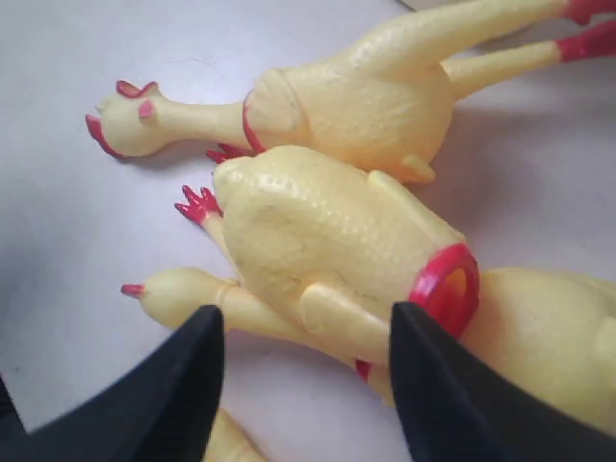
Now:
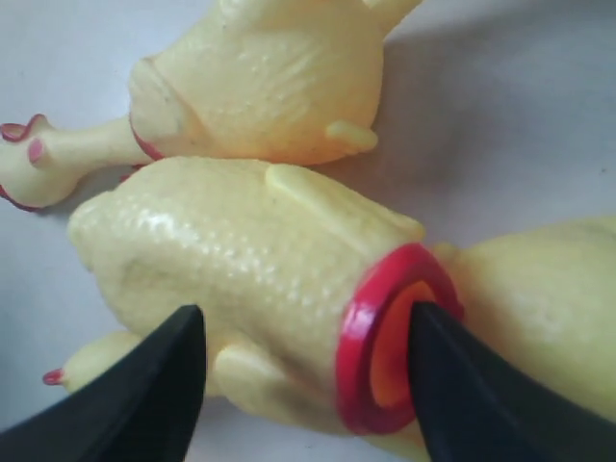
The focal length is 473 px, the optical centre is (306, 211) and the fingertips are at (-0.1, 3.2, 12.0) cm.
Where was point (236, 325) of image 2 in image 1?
[334, 267]
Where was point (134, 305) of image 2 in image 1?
[254, 238]
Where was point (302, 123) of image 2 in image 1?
[389, 149]
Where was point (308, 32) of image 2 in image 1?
[414, 87]
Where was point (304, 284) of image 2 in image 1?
[395, 249]
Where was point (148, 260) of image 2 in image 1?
[283, 209]
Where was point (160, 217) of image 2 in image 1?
[297, 182]
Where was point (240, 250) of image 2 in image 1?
[354, 218]
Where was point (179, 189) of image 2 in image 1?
[312, 167]
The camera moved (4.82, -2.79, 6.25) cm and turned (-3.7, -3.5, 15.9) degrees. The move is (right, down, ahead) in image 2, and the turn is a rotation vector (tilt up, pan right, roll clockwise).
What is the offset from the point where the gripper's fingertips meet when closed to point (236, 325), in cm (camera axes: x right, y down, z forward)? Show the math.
Match in image 1: (334, 267)
Lens distortion: small
Corrected for the turn = (334, 267) rotated by (3.7, 3.5, -15.9) degrees = (373, 223)
Parallax in x = 373 - 236 = 137 px
Pixels from centre = 373 - 306 = 67 px
Depth = (focal length * move right - pixels from centre * move ahead) / parallax = (473 * 4.82 - 67 * 6.25) / 137 = (2279.86 - 418.75) / 137 = 1861.11 / 137 = 13.6 cm
Right of the camera = (x - centre x) * depth / focal length = (236 - 306) * 13.6 / 473 = -2.0 cm
Down from the camera = (y - centre y) * depth / focal length = (325 - 211) * 13.6 / 473 = 3.3 cm
Offset = (right, down, depth) - fingertips = (-2.0, 3.3, 13.6) - (-0.1, 3.2, 12.0) = (-1.9, 0.1, 1.6) cm
Would the fingertips close on that exact spot? maybe
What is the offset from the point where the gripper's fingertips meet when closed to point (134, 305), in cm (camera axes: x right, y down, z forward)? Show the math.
Match in image 1: (254, 238)
Lens distortion: small
Corrected for the turn = (254, 238) rotated by (3.7, 3.5, -15.9) degrees = (288, 217)
Parallax in x = 288 - 134 = 154 px
Pixels from centre = 288 - 306 = -18 px
Depth = (focal length * move right - pixels from centre * move ahead) / parallax = (473 * 4.82 - (-18) * 6.25) / 154 = (2279.86 - (-112.5)) / 154 = 2392.36 / 154 = 15.5 cm
Right of the camera = (x - centre x) * depth / focal length = (134 - 306) * 15.5 / 473 = -5.6 cm
Down from the camera = (y - centre y) * depth / focal length = (305 - 211) * 15.5 / 473 = 3.1 cm
Offset = (right, down, depth) - fingertips = (-5.6, 3.1, 15.5) - (-0.1, 3.2, 12.0) = (-5.5, -0.1, 3.5) cm
Would the fingertips close on that exact spot? no
